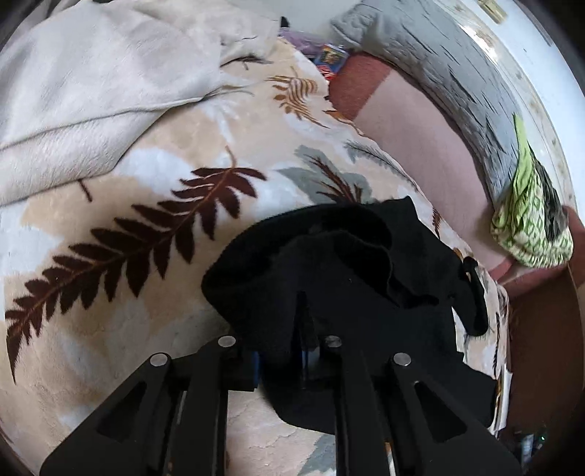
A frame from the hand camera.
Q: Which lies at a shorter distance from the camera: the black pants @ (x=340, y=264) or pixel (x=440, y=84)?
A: The black pants @ (x=340, y=264)
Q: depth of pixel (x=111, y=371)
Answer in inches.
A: 3 inches
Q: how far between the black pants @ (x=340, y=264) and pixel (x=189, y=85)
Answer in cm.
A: 17 centimetres
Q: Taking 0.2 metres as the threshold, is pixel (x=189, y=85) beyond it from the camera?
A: No
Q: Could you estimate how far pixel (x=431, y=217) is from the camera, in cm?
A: 35 centimetres
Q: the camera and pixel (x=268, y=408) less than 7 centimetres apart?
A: No
